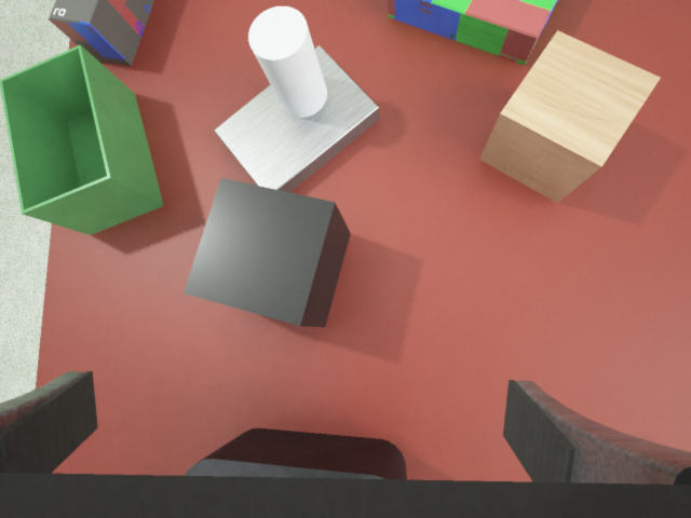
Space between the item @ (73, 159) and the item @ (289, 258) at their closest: 6 cm
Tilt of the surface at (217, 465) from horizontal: 1°
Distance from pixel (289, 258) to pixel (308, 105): 9 cm
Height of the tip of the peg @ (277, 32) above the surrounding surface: 5 cm
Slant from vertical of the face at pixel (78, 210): 0°
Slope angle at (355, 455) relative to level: 90°
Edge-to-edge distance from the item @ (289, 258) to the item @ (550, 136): 8 cm
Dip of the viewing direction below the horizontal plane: 77°
